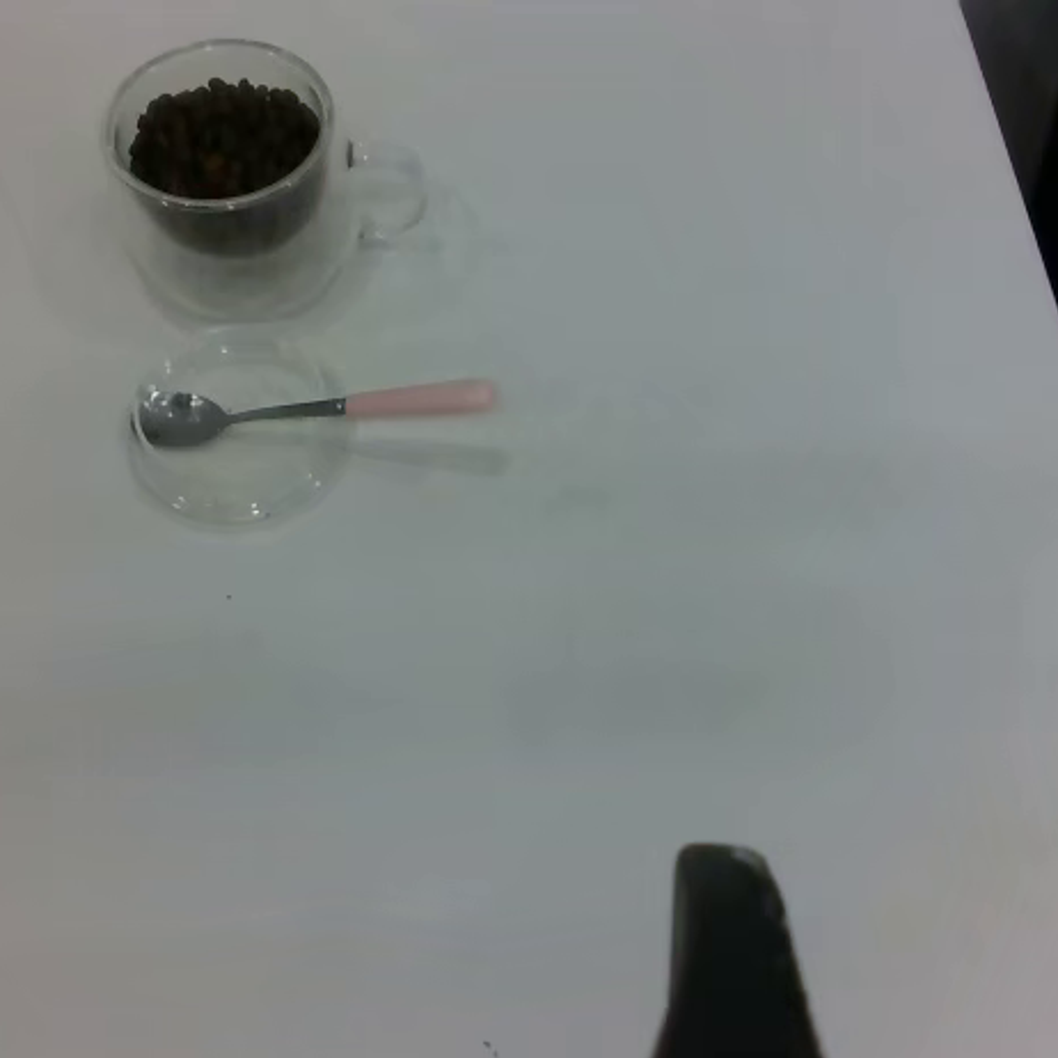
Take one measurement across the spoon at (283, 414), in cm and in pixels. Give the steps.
Actual size ~ 14.0 cm
Edges: (138, 420), (493, 406)
Size in pixels = sqrt((493 - 138)**2 + (420 - 406)**2) = 355 px
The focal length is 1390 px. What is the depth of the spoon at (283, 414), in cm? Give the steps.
Depth = focal length * actual size / size in pixels = 1390 * 14.0 / 355 = 54.8 cm
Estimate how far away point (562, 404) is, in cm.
55.7
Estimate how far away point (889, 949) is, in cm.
45.4
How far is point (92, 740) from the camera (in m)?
0.49
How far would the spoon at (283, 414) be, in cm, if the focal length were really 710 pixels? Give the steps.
Depth = focal length * actual size / size in pixels = 710 * 14.0 / 355 = 28.0 cm
